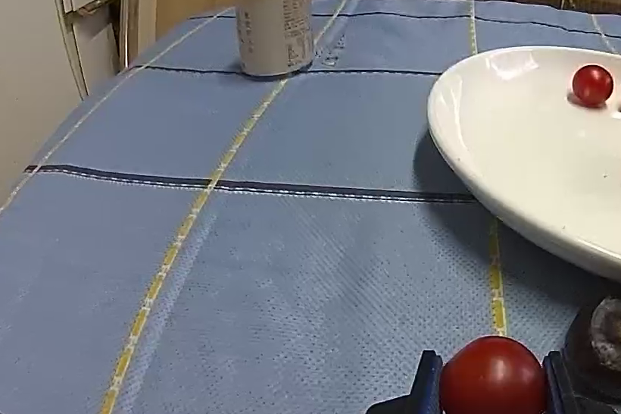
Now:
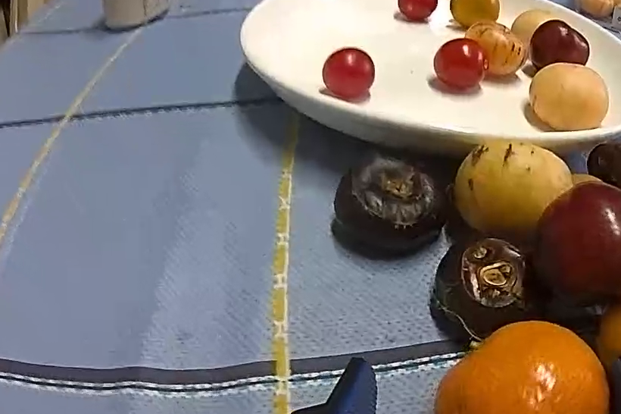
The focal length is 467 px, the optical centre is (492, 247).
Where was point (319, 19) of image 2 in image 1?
[500, 101]
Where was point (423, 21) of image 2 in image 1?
[599, 107]
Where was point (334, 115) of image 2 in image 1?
[562, 246]
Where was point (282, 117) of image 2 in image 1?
[476, 220]
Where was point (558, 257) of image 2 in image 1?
out of view
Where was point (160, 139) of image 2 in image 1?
[337, 231]
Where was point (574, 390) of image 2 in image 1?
out of view
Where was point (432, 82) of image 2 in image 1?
out of view
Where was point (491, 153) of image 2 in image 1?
out of view
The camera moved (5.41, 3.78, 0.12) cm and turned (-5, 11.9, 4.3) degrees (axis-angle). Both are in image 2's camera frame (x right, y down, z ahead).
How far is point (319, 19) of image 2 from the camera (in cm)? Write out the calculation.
Same point in image 1: (500, 101)
Lens distortion: too large to triangulate
Depth by eye ≈ 28.2 cm
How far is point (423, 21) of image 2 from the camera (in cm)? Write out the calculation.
Same point in image 1: (599, 107)
Lens distortion: too large to triangulate
Depth by eye ≈ 33.2 cm
